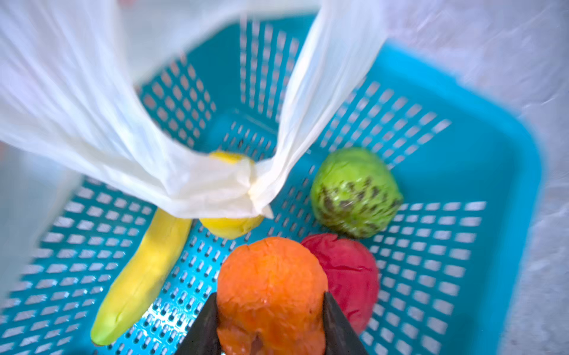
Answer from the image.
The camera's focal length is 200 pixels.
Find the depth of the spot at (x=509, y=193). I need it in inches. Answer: approx. 4.6 in
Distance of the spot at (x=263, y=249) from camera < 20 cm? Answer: yes
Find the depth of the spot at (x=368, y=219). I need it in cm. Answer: approx. 15.4 cm
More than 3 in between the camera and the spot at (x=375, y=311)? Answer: yes
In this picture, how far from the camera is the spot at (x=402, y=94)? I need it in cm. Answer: approx. 13.5 cm
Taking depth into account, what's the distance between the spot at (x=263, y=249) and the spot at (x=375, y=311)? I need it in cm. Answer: approx. 12.3 cm
